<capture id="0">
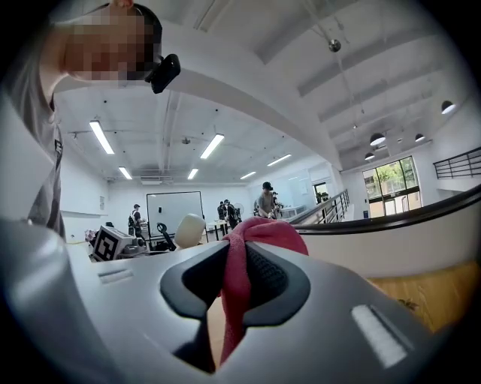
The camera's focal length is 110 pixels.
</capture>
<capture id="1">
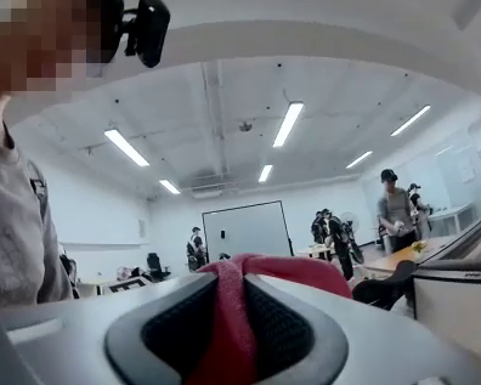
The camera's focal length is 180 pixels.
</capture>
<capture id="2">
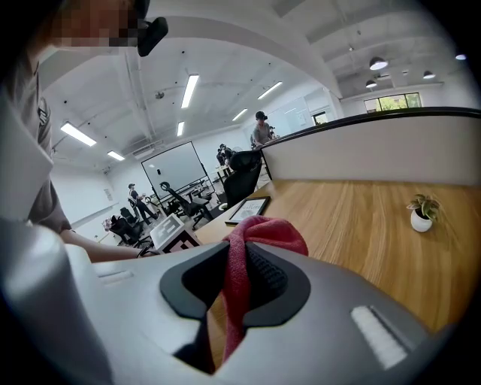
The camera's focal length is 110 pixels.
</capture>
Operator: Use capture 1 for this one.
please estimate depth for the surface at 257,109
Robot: Approximately 3.53 metres.
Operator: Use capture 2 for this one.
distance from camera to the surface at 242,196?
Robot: Depth: 1.06 metres.
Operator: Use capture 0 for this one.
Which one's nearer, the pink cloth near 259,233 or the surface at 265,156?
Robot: Looks like the pink cloth near 259,233.
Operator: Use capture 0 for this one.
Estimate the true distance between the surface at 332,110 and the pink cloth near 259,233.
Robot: Just about 4.82 metres.
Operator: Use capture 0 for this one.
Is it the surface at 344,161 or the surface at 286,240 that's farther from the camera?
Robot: The farther one is the surface at 344,161.
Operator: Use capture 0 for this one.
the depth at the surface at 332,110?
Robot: I'd say 2.71 metres.
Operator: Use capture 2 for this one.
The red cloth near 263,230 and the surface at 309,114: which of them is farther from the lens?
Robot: That would be the surface at 309,114.
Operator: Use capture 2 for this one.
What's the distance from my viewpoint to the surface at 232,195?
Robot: Close to 0.91 metres.
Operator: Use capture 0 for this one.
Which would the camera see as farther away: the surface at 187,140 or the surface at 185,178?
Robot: I'd go with the surface at 185,178.
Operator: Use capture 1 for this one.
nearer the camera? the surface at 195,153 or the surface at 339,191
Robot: The surface at 195,153 sits closer.
